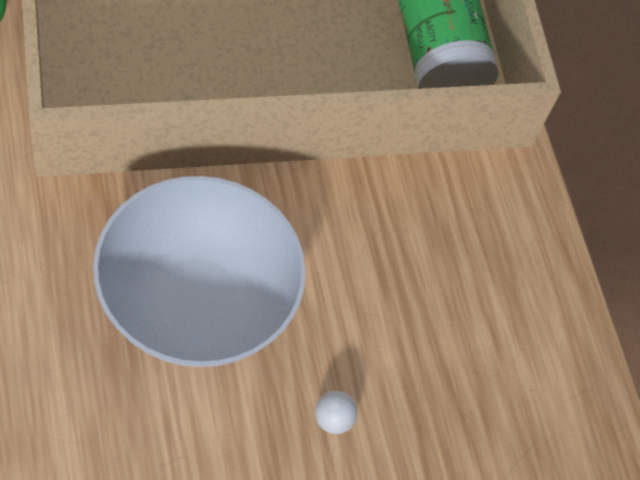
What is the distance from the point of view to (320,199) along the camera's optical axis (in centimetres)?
93.0

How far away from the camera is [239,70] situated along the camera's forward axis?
970 millimetres

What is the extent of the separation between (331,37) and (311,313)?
9.54 inches

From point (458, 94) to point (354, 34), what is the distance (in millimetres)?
139

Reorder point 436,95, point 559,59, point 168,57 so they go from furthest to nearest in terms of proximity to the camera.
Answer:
point 559,59
point 168,57
point 436,95

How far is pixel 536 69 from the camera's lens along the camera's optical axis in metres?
0.932

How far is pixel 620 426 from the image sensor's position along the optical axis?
877mm

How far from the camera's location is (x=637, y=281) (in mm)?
1762

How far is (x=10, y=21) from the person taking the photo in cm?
96.6

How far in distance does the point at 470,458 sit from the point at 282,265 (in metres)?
0.185

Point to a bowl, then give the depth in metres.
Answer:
[199,271], 0.884 metres

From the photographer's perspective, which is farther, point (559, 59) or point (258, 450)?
point (559, 59)

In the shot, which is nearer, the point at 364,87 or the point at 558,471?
the point at 558,471

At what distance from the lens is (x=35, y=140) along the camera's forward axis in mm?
863

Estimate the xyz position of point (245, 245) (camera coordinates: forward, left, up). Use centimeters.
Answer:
(88.7, 5.3, -0.4)

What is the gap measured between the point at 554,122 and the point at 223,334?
1.118 metres

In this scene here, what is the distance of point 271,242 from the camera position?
34.50 inches

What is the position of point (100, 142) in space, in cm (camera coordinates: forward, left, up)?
(87.8, 15.4, 6.9)
